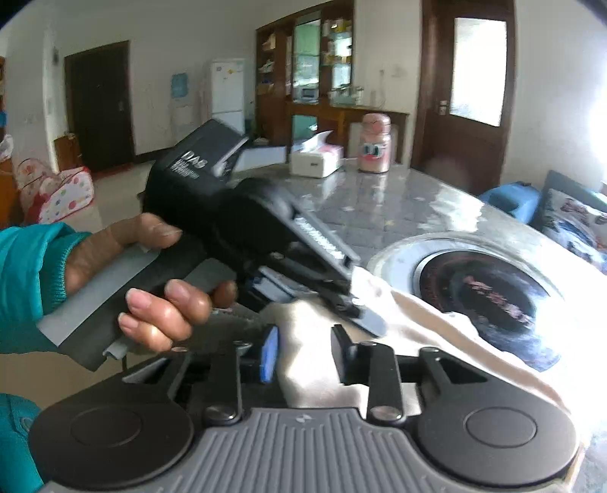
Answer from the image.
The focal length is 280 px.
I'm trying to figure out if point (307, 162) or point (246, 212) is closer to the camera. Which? Point (246, 212).
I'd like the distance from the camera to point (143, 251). About 14.2 centimetres.
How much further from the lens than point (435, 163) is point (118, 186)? About 59.4 centimetres.
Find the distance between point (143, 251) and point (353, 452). About 14.7 centimetres.
